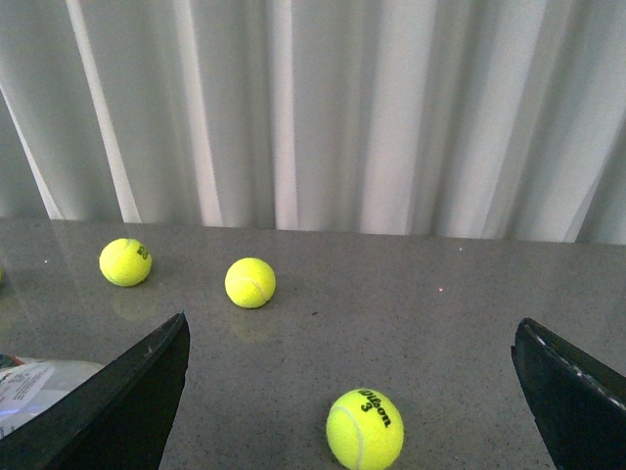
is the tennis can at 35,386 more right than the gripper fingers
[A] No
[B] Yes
[A] No

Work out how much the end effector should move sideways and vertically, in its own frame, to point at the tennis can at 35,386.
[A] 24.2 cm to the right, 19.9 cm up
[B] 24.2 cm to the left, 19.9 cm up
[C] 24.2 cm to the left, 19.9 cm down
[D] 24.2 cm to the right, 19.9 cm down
[C] 24.2 cm to the left, 19.9 cm down

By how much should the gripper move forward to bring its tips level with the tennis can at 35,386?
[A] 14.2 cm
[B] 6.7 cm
[A] 14.2 cm

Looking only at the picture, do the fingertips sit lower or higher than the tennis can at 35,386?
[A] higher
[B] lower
[A] higher

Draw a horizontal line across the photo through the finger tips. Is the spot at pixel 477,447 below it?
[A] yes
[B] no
[A] yes

